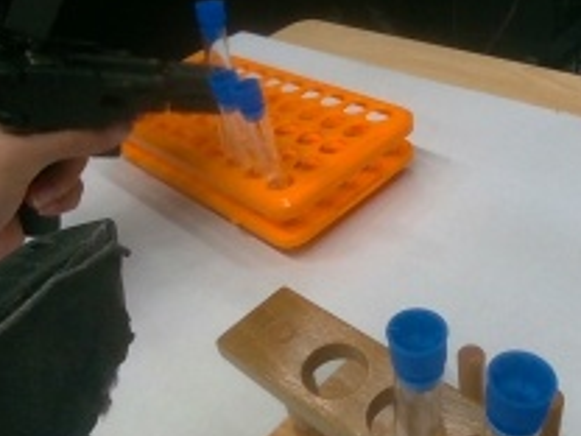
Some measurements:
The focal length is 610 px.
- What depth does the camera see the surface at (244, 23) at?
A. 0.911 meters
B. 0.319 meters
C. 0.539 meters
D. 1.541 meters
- D.
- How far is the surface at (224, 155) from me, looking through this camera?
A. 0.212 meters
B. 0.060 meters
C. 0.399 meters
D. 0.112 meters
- C.
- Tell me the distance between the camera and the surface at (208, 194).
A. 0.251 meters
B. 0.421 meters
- B.
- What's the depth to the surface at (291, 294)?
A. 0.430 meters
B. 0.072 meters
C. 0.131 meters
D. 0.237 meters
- D.
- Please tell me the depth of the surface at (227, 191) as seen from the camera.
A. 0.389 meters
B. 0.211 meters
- A.
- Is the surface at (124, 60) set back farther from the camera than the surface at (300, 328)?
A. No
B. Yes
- B.
